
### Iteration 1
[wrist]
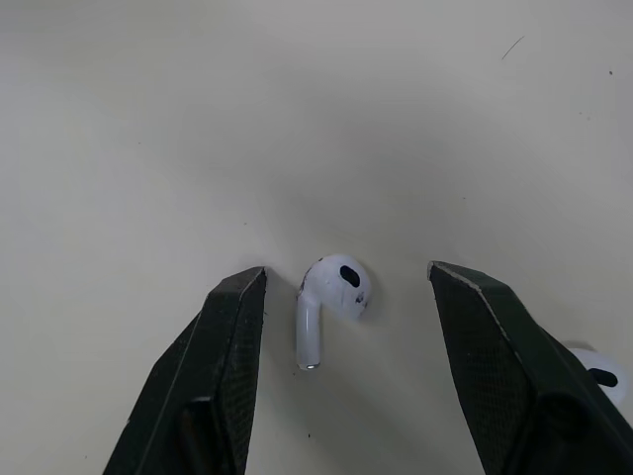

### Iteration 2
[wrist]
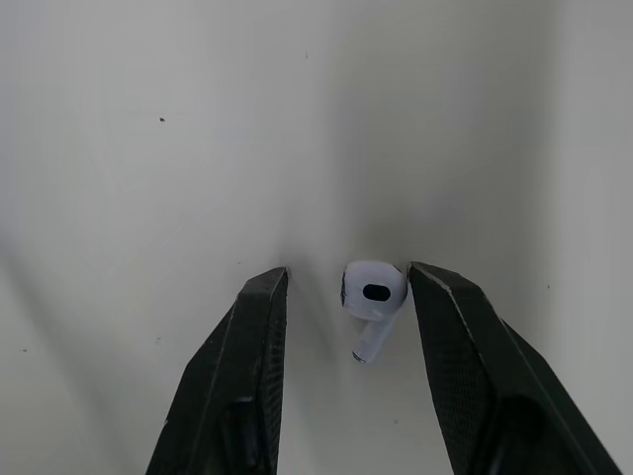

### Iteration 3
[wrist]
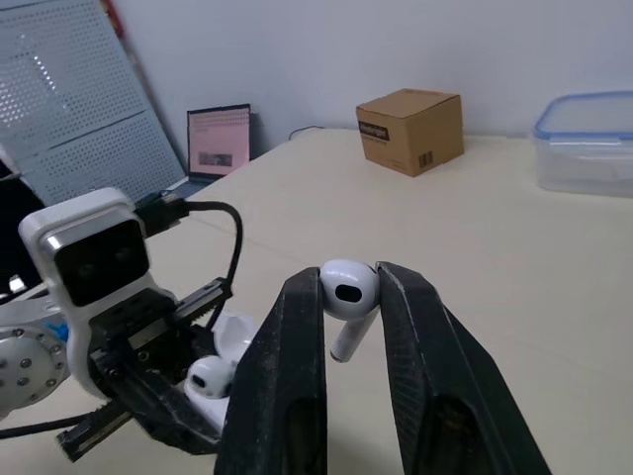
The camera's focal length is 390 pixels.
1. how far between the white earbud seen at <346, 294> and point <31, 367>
about 9.6 inches
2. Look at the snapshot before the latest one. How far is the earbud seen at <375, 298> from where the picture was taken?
about 3.9 inches
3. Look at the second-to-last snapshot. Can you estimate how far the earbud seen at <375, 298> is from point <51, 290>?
about 3.5 inches
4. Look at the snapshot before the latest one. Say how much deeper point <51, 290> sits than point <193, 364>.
about 1.6 inches
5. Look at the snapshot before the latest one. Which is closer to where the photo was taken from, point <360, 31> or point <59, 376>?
point <360, 31>
